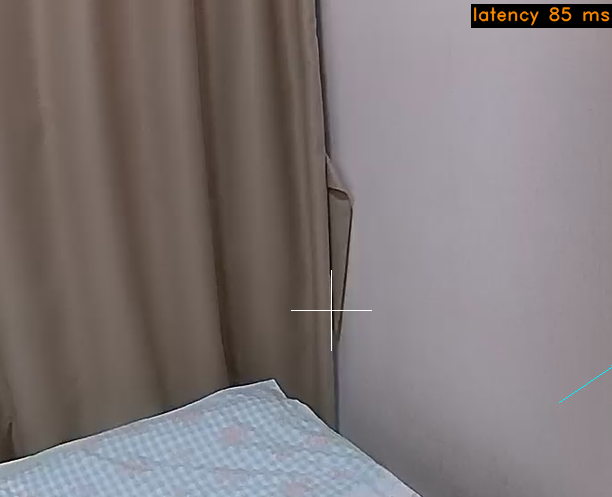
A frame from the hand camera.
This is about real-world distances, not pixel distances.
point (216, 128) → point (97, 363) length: 52 centimetres
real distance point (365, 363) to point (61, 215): 66 centimetres
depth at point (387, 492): 81 centimetres
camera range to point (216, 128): 108 centimetres
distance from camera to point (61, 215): 92 centimetres
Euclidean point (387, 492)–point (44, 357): 67 centimetres
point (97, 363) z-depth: 101 centimetres
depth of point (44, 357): 96 centimetres
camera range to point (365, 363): 112 centimetres
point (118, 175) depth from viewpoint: 96 centimetres
